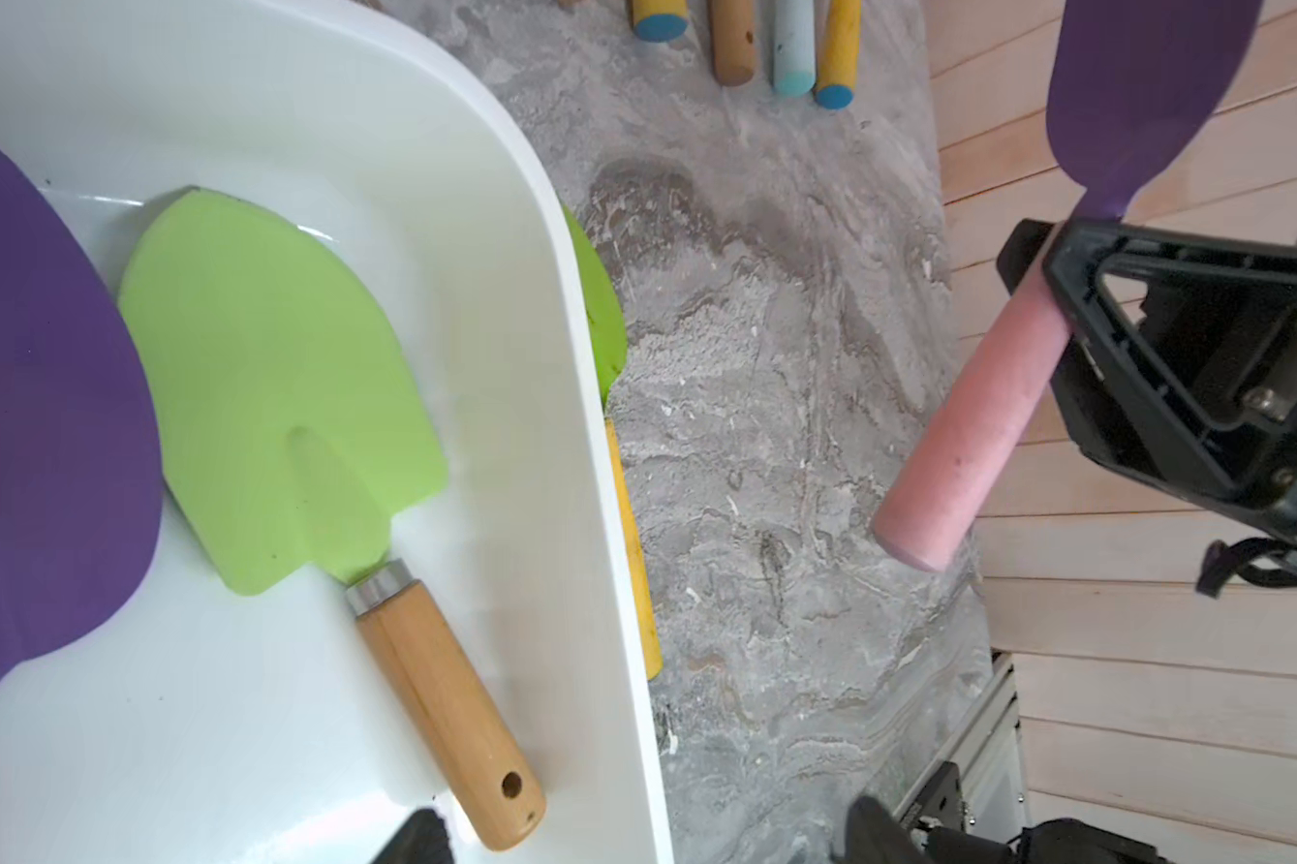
At what distance from the camera does the shovel at <300, 446> appear?
A. 4 inches
B. 1 inch
C. 2 inches
D. 7 inches
D. 7 inches
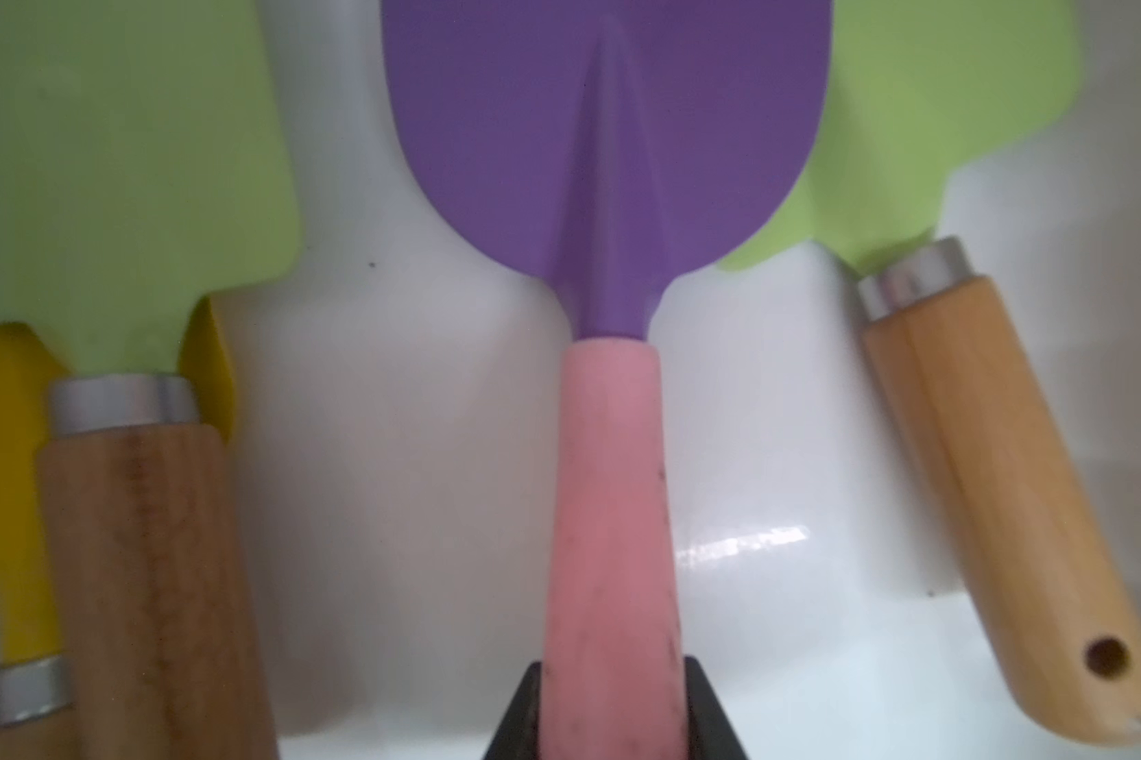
At what distance from the camera does the wooden handle at <947, 355> appear?
A. 3 inches
B. 2 inches
A. 3 inches
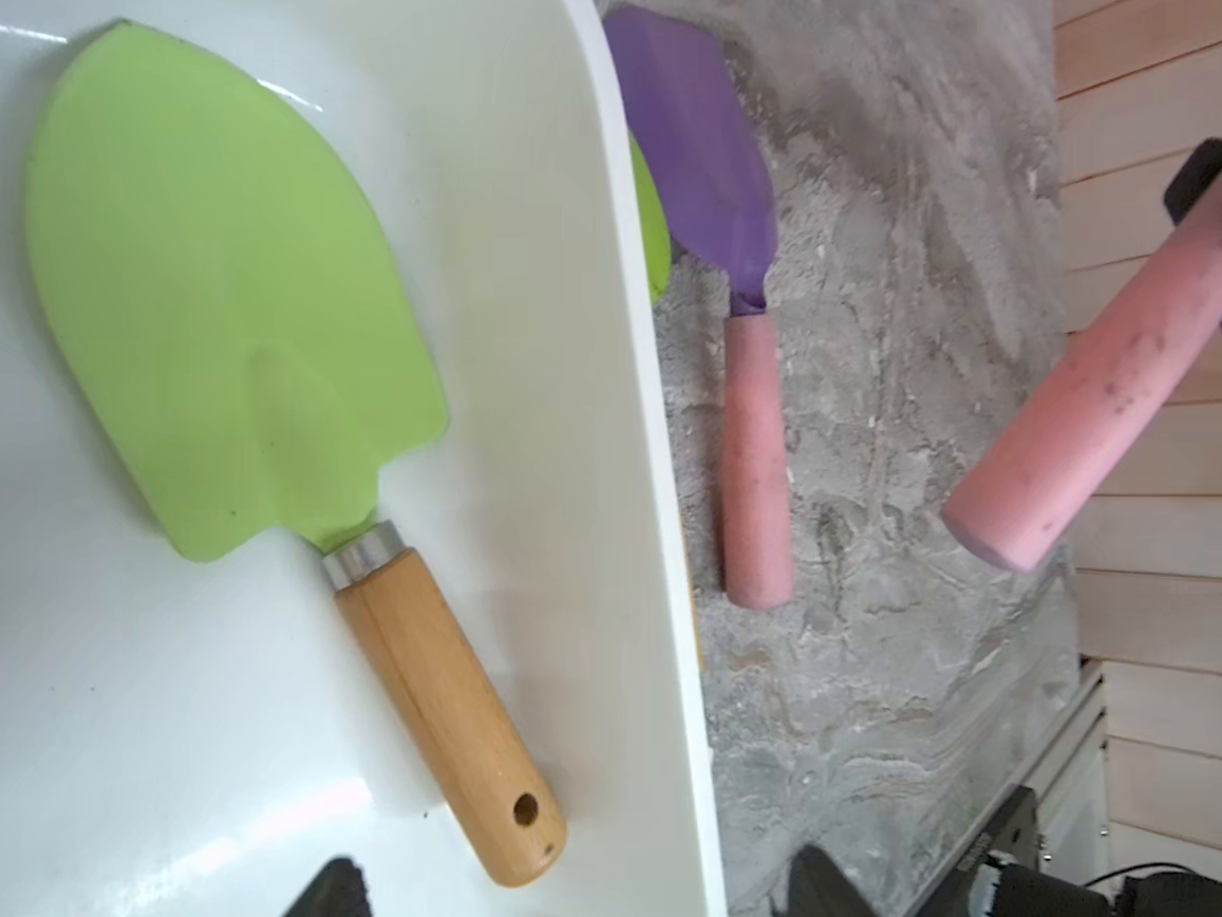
At what distance from the camera does the wooden handle at <409, 636> appear?
A. 6 inches
B. 13 inches
A. 6 inches
